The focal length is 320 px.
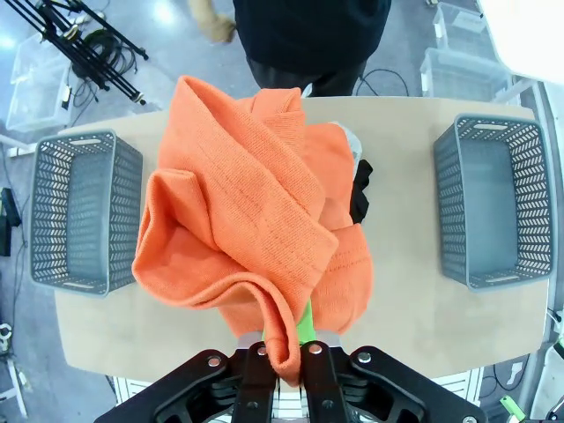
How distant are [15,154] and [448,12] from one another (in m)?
2.880

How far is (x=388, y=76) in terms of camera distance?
1.503 m

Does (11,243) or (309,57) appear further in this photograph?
(11,243)

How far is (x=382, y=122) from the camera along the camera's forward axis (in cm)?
60.1

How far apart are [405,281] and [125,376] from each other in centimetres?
64.7

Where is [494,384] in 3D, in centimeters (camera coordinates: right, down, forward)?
(127.6, 102.1, 138.5)

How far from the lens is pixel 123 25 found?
161.4cm

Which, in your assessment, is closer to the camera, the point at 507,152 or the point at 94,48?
the point at 507,152

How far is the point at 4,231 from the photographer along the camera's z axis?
1.533 meters

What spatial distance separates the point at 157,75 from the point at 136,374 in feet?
5.017

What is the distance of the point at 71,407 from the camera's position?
148.5 centimetres

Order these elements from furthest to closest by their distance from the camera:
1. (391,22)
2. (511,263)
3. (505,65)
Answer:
1. (391,22)
2. (505,65)
3. (511,263)

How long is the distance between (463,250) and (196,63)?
1.594m

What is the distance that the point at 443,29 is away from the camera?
135.6 centimetres

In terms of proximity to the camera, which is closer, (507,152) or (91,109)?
(507,152)

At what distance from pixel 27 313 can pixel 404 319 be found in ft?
7.151

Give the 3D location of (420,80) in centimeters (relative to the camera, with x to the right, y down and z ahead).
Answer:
(74.7, -70.4, 148.1)

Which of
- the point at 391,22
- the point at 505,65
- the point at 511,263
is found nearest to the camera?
the point at 511,263

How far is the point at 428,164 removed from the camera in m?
0.589

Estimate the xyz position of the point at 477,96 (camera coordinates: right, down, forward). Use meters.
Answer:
(1.085, -0.642, 1.438)

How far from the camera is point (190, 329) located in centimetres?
60.0

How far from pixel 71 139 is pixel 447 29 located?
1932 mm

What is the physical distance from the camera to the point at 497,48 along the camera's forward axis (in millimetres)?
599
